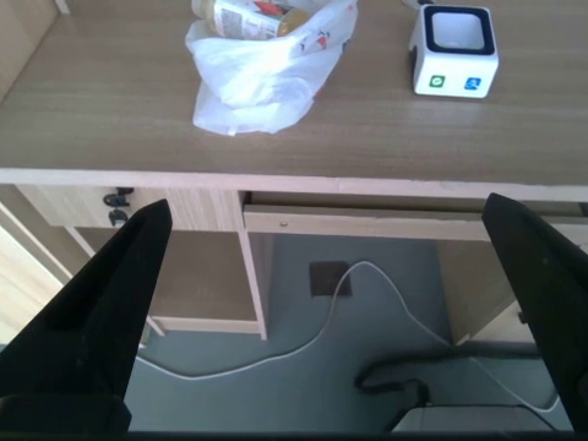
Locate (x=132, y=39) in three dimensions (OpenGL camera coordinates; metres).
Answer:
(-0.236, 0.263, -0.597)

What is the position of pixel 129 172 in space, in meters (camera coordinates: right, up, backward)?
(-0.184, 0.053, -0.453)

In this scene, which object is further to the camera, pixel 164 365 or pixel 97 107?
pixel 164 365

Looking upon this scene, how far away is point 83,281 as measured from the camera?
0.295 ft

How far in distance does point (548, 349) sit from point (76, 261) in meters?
0.736

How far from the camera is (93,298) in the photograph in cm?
8.8

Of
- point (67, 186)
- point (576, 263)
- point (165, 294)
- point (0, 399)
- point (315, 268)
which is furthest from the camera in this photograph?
point (315, 268)

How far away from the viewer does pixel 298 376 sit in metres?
0.985

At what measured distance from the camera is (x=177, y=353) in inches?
39.92

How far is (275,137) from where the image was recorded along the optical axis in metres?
0.486

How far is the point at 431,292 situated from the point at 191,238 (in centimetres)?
66.0

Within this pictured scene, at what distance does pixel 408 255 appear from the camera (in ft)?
3.874

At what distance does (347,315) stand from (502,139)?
2.254ft

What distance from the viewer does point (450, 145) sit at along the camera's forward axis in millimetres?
485

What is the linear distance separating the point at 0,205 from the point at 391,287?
0.903 meters

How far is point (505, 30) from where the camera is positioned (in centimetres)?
62.8

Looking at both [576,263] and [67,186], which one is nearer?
[576,263]

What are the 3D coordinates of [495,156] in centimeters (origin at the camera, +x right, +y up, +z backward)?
(23.0, 7.3, -47.7)

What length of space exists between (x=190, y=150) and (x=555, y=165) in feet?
1.359

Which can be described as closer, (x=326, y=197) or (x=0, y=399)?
(x=0, y=399)

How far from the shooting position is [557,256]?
0.315ft

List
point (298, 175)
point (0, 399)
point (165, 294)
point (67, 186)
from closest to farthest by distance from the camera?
point (0, 399) < point (298, 175) < point (67, 186) < point (165, 294)

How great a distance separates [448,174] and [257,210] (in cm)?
23.7
